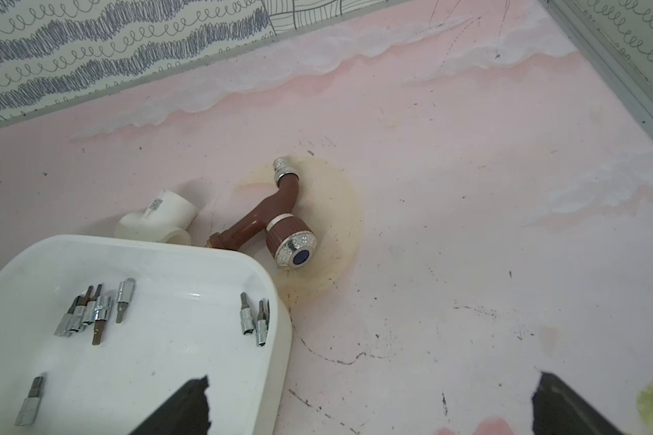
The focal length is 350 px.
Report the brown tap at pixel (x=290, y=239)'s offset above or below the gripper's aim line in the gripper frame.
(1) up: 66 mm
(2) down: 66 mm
(2)

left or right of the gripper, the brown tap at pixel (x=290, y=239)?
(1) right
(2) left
(2)

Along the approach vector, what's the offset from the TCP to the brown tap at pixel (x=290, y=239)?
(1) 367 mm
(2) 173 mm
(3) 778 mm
(2)

